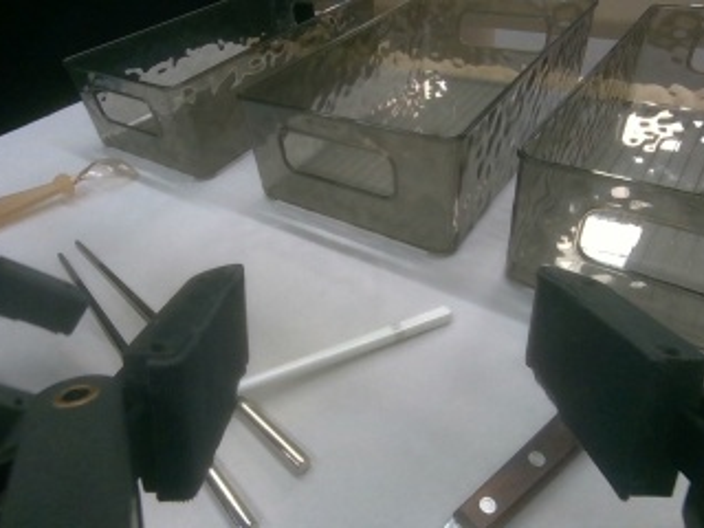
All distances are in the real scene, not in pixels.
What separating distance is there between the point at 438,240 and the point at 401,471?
13.3 centimetres

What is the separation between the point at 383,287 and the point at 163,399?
8.14 inches

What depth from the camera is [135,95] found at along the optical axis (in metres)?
0.351

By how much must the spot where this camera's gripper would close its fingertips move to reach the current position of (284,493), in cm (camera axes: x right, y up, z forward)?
(-3.4, -8.3, 7.6)

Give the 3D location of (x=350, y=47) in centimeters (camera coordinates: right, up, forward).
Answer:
(-0.1, 17.3, 38.2)

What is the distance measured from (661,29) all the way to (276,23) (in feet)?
1.300

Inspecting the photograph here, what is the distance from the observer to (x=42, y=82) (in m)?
0.601

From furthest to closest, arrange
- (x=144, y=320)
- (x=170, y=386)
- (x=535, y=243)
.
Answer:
(x=144, y=320) > (x=535, y=243) > (x=170, y=386)

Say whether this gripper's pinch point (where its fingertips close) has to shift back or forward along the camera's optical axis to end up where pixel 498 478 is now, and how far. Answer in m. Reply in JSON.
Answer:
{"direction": "forward", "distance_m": 0.066}

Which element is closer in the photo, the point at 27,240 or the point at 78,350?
the point at 78,350

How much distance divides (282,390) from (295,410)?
0.042 feet

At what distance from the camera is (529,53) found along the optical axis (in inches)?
17.11

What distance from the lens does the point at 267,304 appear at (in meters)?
0.268

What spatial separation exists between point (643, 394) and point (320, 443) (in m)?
0.158

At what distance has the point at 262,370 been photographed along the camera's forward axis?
235 mm

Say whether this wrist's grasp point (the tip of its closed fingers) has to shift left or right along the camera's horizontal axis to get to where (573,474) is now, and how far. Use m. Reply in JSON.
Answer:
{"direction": "right", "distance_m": 0.078}

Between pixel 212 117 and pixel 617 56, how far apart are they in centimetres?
28.6

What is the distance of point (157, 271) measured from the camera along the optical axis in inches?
11.72

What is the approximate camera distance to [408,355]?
0.766 feet

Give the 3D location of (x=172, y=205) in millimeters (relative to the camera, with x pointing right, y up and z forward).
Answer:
(-134, 43, 353)

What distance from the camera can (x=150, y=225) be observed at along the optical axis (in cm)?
33.7

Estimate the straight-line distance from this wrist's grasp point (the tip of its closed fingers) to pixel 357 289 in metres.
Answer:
0.158

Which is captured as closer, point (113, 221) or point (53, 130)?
point (113, 221)

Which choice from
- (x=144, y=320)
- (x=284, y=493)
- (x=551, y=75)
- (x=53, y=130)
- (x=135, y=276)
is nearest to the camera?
(x=284, y=493)

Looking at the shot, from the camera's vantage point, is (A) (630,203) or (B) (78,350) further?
(B) (78,350)

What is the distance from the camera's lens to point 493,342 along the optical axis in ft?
0.769

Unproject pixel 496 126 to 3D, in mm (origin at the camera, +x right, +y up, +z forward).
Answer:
(81, 77, 269)
